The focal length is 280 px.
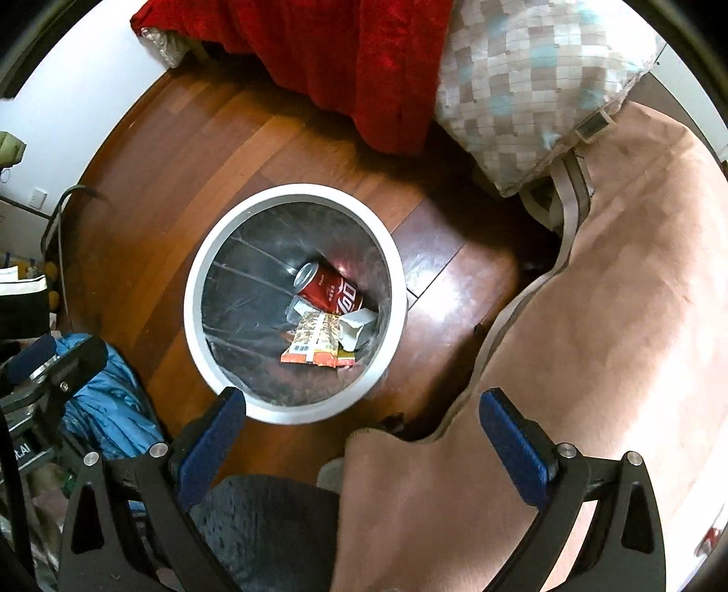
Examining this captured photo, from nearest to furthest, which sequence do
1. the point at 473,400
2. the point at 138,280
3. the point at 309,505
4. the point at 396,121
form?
1. the point at 309,505
2. the point at 473,400
3. the point at 396,121
4. the point at 138,280

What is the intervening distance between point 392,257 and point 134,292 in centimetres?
75.1

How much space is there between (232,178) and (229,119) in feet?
0.80

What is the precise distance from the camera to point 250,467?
20.06 inches

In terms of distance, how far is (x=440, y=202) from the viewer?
51.7cm

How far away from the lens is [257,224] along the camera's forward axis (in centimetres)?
30.6

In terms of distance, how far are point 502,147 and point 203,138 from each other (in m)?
0.80

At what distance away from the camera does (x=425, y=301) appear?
50.4 centimetres

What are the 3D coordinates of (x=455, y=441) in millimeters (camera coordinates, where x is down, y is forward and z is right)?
(103, 194, 73)

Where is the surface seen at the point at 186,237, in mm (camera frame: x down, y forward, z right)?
(-177, 587, -439)

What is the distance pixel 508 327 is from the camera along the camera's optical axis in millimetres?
263

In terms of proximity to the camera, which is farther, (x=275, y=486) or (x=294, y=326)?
(x=294, y=326)

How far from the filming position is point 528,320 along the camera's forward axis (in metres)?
0.23

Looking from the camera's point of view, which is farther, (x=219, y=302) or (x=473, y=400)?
(x=219, y=302)

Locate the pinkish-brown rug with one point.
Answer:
(614, 319)

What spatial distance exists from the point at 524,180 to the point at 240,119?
2.434 ft

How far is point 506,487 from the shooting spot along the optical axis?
106mm

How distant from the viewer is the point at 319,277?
1.395 ft

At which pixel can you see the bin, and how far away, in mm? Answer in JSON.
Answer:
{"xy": [194, 328], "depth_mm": 270}
